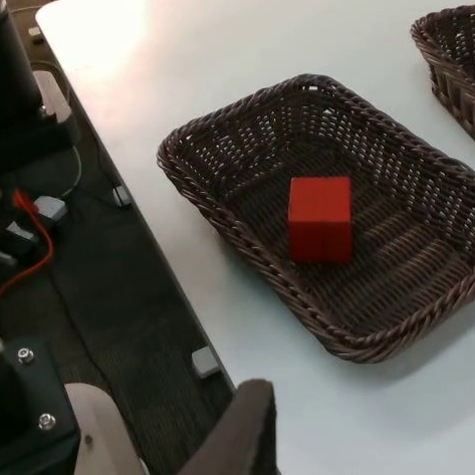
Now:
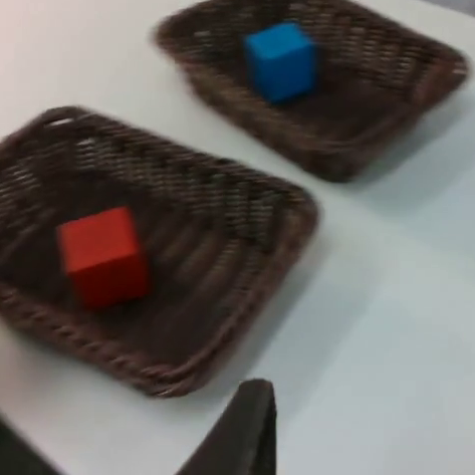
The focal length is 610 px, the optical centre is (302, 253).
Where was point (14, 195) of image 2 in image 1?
[253, 141]
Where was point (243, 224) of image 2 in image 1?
[452, 227]
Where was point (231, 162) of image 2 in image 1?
[458, 164]
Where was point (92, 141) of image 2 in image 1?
[334, 112]
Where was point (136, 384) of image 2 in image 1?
[320, 336]
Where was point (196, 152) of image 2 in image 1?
[425, 146]
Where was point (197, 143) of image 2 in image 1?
[425, 138]
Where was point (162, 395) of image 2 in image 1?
[340, 355]
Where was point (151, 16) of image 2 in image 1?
[412, 10]
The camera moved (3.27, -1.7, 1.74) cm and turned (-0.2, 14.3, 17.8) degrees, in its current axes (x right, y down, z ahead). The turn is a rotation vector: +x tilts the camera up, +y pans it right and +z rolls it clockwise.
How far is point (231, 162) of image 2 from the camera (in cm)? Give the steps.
In image 1: (458, 164)
Lens distortion: small
Corrected for the turn = (458, 164) rotated by (0.2, -14.3, -17.8) degrees = (271, 145)
Disparity in x = 271 − 231 = 40 px
Pixels from centre = 271 − 302 = -31 px
Depth = (focal length × move right − pixels from centre × move ahead) / disparity = (610 × 3.27 − (-31) × 1.74) / 40 = (1994.7 − (-53.94)) / 40 = 2048.64 / 40 = 51.2 cm
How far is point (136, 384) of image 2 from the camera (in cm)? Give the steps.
In image 1: (320, 336)
Lens distortion: small
Corrected for the turn = (320, 336) rotated by (0.2, -14.3, -17.8) degrees = (193, 350)
Disparity in x = 193 − 136 = 57 px
Pixels from centre = 193 − 302 = -109 px
Depth = (focal length × move right − pixels from centre × move ahead) / disparity = (610 × 3.27 − (-109) × 1.74) / 57 = (1994.7 − (-189.66)) / 57 = 2184.36 / 57 = 38.3 cm
